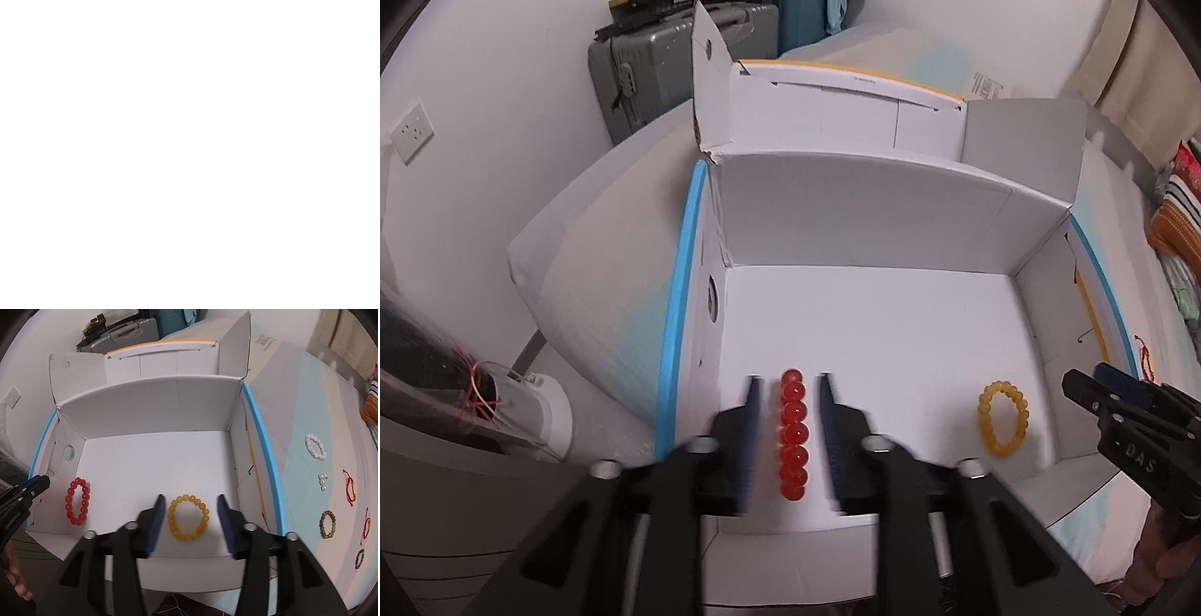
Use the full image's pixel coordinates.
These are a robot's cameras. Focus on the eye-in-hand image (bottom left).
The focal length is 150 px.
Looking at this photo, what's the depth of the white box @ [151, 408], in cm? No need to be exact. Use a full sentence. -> The white box @ [151, 408] is at a depth of 22 cm.
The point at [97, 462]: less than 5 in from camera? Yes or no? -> No.
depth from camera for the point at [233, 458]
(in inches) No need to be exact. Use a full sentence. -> In camera coordinates, the point at [233, 458] has a depth of 10 in.
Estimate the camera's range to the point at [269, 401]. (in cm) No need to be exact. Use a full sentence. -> From where the picture was taken, the point at [269, 401] is about 33 cm away.
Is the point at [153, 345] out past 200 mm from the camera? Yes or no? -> Yes.
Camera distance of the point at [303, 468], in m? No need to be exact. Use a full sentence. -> The distance between the lens and the point at [303, 468] is 0.24 m.
